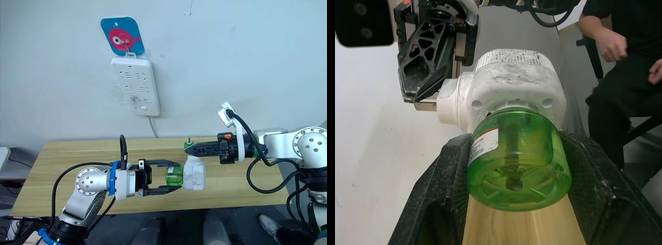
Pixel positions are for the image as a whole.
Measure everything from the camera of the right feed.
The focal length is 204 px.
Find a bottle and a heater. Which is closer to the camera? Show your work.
Bottle: at (514, 162), depth ≈ 6.7 cm
Heater: at (508, 82), depth ≈ 9.2 cm
Depths: 6.7 < 9.2
Closer: bottle
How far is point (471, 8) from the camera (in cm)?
16.3
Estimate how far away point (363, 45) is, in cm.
15.9
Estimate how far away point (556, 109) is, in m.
0.098
